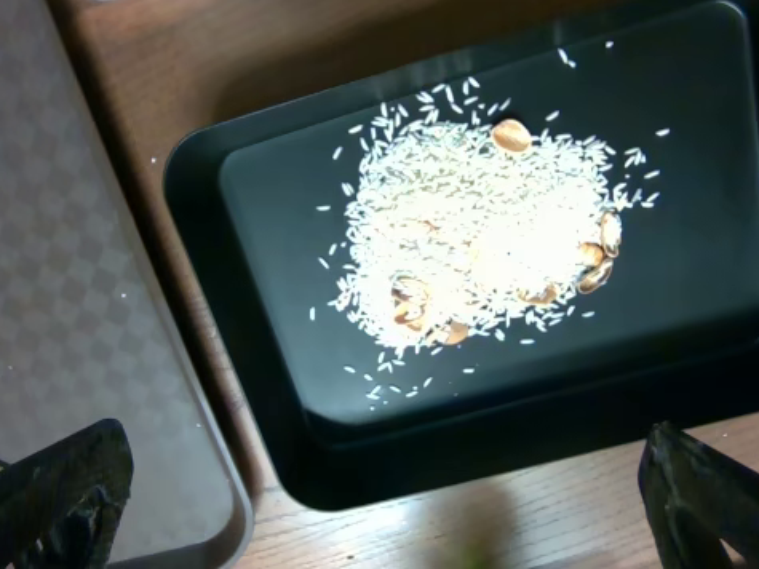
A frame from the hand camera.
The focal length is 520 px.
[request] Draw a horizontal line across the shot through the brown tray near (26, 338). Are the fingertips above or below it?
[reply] Below.
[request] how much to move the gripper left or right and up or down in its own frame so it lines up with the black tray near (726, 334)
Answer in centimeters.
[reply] right 17.5 / down 6.3
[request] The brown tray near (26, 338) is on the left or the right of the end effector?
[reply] left
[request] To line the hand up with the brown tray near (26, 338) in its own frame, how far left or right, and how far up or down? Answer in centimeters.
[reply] left 18.7 / down 6.9
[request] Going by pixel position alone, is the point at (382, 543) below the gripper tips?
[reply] Yep.
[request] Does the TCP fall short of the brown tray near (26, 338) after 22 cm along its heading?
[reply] Nope.
